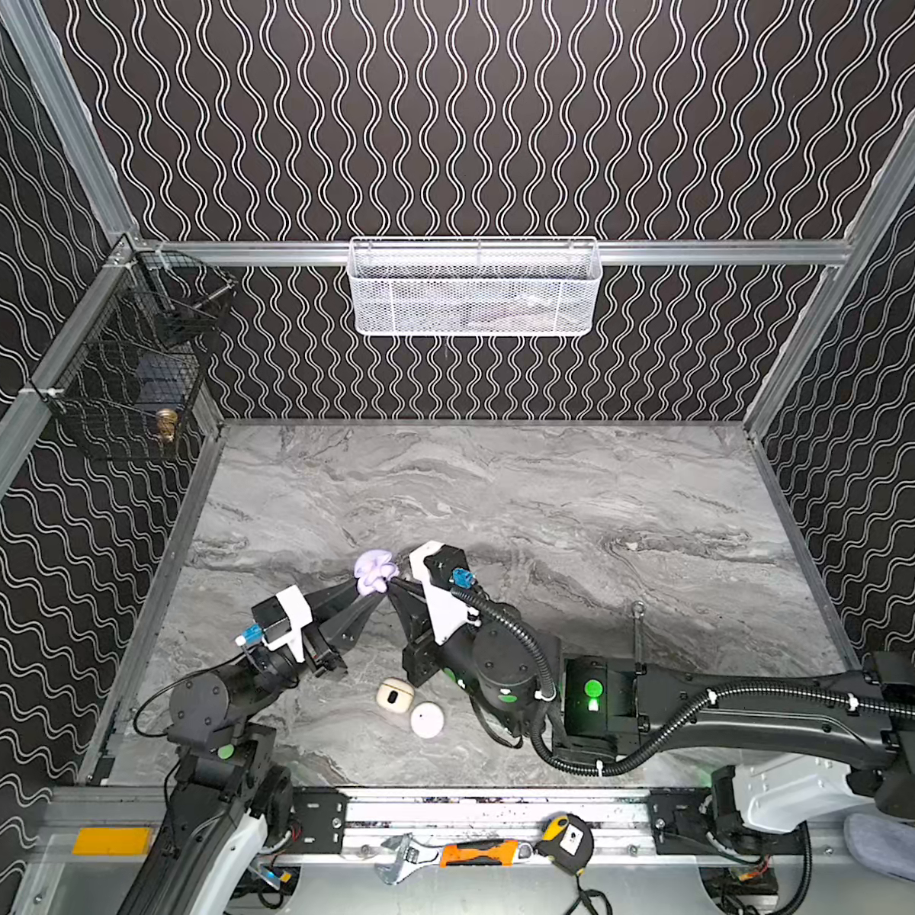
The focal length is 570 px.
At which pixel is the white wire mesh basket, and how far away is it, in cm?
(485, 287), 103.9 cm
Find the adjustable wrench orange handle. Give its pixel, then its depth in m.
(459, 852), 0.730 m
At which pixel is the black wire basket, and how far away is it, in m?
(133, 386), 0.977 m
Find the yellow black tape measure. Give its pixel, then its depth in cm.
(568, 843), 72.0 cm
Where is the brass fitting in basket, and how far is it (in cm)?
(166, 417), 83.3 cm
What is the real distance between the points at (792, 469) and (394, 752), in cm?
92.3
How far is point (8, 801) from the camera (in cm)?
71.5
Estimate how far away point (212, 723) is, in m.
0.52
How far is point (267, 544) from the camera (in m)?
1.04
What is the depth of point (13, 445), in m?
0.67
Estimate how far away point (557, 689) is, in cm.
43.0
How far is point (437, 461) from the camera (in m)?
1.16
